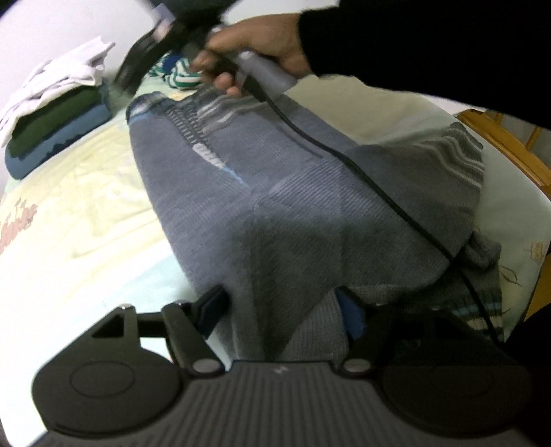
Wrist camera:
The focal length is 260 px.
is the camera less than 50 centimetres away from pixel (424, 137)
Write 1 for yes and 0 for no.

1

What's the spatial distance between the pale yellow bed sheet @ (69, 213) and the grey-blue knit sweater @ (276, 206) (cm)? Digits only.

24.3

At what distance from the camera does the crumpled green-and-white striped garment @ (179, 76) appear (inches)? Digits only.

14.6

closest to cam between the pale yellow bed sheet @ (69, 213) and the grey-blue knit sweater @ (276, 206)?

grey-blue knit sweater

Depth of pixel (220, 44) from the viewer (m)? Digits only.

0.174

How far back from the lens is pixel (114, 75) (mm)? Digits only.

433

